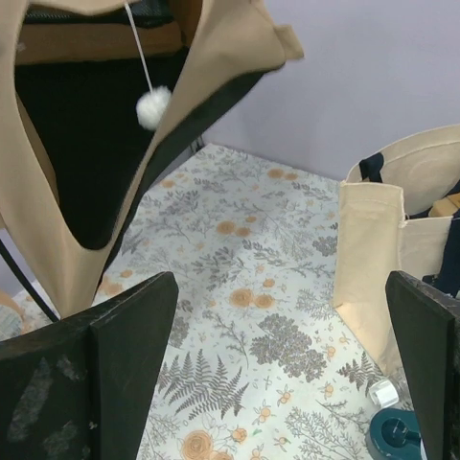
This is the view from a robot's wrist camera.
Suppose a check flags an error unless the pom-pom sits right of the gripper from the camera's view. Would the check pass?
no
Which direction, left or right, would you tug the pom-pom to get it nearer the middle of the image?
right
